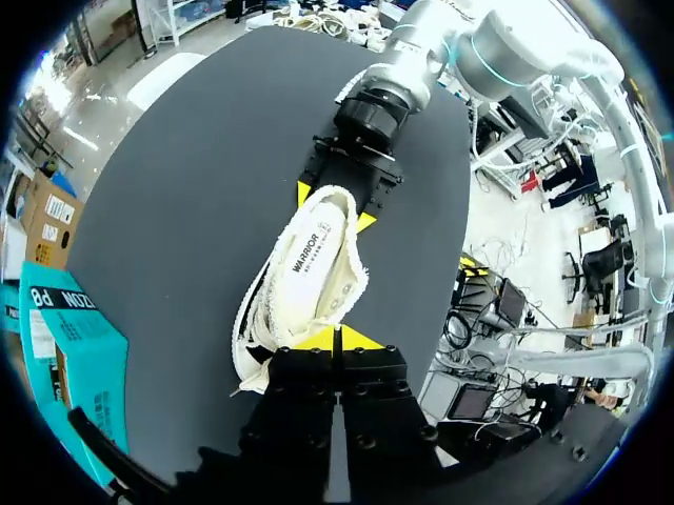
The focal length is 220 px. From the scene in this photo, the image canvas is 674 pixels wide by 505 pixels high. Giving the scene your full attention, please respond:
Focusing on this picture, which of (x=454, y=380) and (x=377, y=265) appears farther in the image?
(x=454, y=380)

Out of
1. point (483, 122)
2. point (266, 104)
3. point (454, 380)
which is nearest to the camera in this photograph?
point (266, 104)

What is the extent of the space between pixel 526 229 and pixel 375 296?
2.130 meters

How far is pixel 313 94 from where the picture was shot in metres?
0.350

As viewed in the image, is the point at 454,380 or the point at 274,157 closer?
the point at 274,157

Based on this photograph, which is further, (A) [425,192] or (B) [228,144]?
(A) [425,192]

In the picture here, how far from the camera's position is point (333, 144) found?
277 mm

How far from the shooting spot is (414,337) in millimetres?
293

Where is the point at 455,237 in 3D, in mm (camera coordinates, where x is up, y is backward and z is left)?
(17, -345, -199)

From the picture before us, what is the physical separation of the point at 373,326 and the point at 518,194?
2064mm

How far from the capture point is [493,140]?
1253mm

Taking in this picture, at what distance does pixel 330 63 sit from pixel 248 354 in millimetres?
578

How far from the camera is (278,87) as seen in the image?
0.338m

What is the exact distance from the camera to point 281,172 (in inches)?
11.91

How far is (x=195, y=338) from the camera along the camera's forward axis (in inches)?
9.11

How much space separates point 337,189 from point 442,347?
106.0cm

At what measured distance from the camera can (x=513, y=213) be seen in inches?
60.11

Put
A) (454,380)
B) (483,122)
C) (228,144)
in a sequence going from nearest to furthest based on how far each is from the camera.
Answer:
1. (228,144)
2. (454,380)
3. (483,122)

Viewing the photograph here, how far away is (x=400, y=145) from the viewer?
36.1 cm

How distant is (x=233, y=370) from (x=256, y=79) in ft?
1.686

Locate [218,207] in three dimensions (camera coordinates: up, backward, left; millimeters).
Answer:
(55, -273, 167)

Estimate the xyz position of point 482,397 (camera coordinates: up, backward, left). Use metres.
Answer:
(-0.723, -0.720, -0.693)

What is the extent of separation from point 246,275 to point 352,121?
220 millimetres
